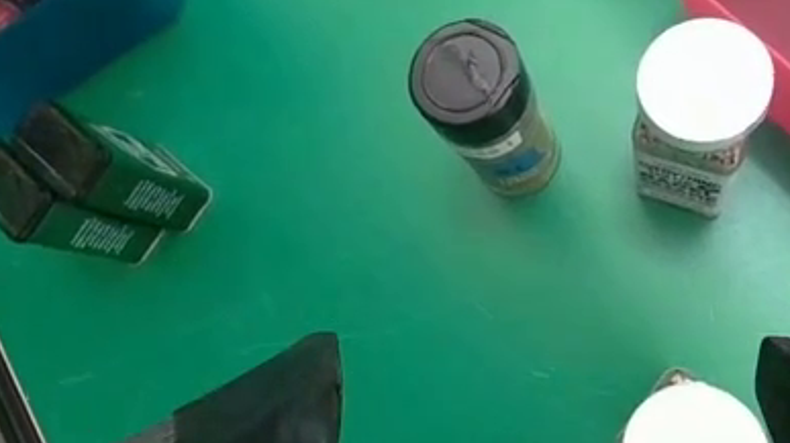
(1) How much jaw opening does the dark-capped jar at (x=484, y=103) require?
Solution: 4.1 cm.
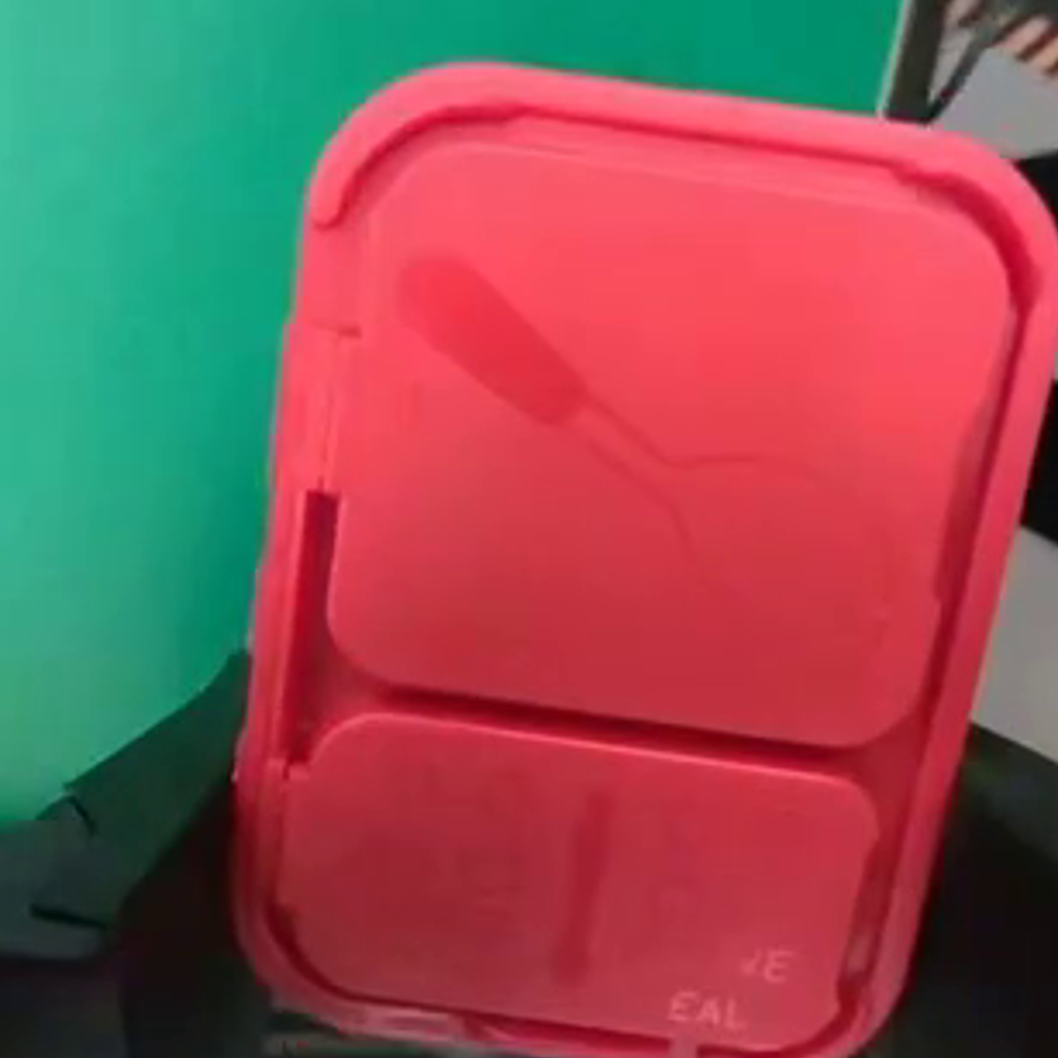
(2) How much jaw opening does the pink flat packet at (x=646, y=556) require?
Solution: 4.8 cm.
